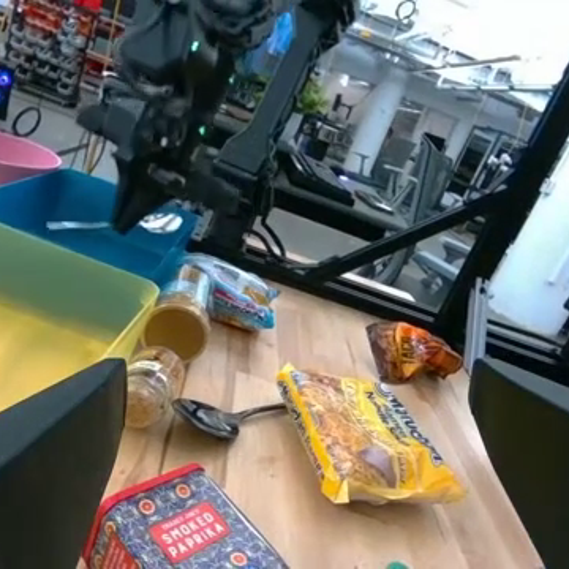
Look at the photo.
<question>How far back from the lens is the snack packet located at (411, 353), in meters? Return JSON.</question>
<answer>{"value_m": 0.603}</answer>
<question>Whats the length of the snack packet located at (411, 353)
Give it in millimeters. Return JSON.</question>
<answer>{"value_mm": 95}</answer>
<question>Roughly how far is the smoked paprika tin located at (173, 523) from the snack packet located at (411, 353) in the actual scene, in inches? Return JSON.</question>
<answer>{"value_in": 16.8}</answer>
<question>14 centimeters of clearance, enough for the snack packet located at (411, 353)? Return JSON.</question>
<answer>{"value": true}</answer>
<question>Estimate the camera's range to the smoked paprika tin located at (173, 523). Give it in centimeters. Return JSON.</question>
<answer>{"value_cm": 24.3}</answer>
